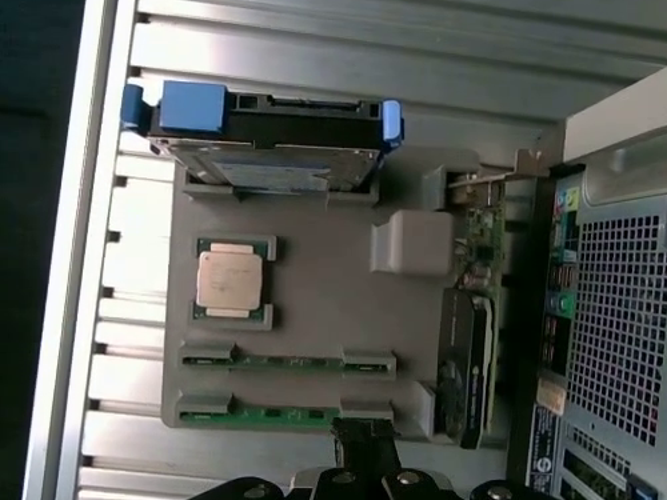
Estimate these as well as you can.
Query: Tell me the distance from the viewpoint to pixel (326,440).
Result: ~37.7 centimetres
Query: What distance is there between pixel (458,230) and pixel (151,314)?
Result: ~22.2 centimetres
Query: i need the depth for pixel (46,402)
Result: ~36.9 centimetres
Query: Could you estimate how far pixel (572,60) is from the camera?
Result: ~39.2 centimetres
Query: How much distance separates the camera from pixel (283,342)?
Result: ~36.8 centimetres
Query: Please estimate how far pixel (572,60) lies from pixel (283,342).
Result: ~30.1 centimetres
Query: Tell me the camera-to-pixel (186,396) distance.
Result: ~36.2 centimetres
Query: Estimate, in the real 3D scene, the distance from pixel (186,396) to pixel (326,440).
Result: ~10.4 centimetres
